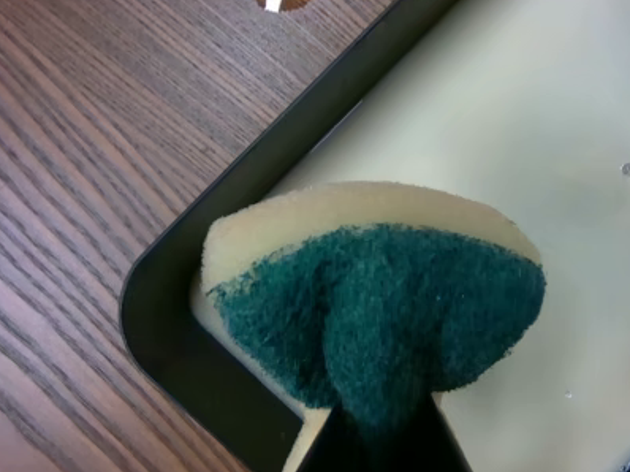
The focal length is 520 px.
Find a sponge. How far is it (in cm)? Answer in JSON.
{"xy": [375, 281], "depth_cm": 7.9}
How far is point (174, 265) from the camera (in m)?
0.17
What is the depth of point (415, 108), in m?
0.19
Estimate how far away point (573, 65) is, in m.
0.19
